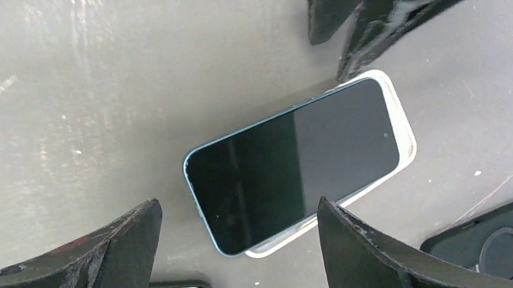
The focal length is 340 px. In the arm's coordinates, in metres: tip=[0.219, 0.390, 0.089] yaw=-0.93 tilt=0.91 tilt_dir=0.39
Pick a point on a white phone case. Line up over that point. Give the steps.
White phone case: pixel (408, 138)
Going straight down, the gripper lands at: (214, 196)
Gap right in the image ≈ 0.156 m
Gap up in the image ≈ 0.039 m
Image right, in the arm's axes = (cos(yaw), sin(yaw)) = (cos(-0.93), sin(-0.93)) = (0.598, -0.802)
Image up, in the arm's axes = (-sin(yaw), cos(yaw)) = (0.802, 0.598)
Move = gap right × image right + gap up × image up = 0.156 × (0.598, -0.802) + 0.039 × (0.802, 0.598) = (0.125, -0.102) m
Target = tip + move = (0.219, 0.390) + (0.125, -0.102) = (0.344, 0.288) m
Distance to move = √(0.125² + (-0.102)²) = 0.161 m
Lined up before moving (within 0.02 m)? 0.161 ≥ 0.02, so no
